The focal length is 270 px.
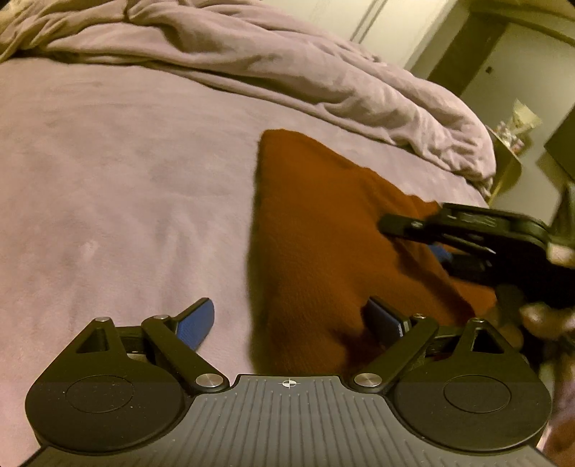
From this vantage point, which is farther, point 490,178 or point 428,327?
point 490,178

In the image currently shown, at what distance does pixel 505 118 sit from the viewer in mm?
1708

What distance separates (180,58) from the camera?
1.213 ft

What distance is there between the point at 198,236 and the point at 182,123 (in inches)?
6.97

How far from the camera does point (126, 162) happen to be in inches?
8.47

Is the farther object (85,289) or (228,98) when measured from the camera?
(228,98)

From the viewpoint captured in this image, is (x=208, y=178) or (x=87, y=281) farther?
(x=208, y=178)

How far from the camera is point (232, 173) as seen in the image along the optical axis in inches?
10.26

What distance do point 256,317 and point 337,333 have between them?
6.0 centimetres

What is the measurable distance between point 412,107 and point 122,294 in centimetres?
63.0

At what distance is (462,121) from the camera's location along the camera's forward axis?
0.603 metres

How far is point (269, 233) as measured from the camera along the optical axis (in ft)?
0.585

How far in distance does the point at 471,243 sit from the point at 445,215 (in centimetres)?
3.0

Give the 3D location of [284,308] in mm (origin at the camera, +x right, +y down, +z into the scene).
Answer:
(-2, 38, 142)

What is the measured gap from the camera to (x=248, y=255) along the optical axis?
202mm

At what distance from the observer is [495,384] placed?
0.154 feet

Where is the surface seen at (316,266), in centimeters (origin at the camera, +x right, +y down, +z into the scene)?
(1.6, 1.7, 15.8)

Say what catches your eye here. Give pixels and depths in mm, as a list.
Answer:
- bed [119, 187]: 194 mm
- rumpled blanket [273, 68]: 409 mm
